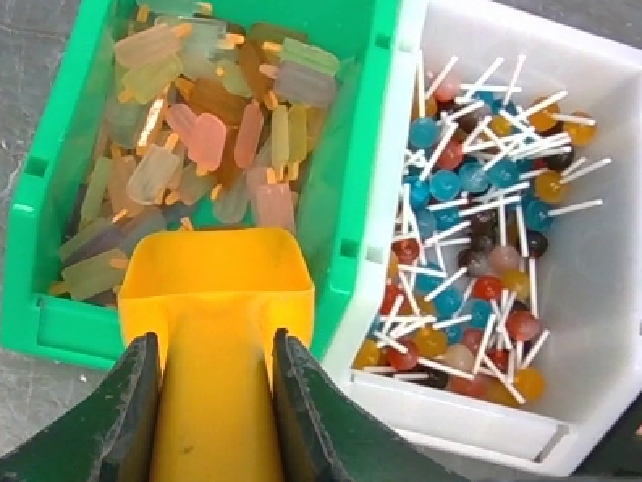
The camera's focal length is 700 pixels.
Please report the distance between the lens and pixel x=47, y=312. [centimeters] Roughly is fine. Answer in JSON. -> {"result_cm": 25}
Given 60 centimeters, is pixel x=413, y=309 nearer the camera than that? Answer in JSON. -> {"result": true}
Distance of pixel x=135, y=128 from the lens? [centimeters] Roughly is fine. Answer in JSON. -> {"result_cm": 30}
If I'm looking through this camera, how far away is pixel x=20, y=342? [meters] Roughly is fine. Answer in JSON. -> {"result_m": 0.25}
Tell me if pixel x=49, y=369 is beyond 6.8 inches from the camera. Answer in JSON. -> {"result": true}
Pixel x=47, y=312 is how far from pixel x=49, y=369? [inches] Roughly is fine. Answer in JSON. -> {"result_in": 2}
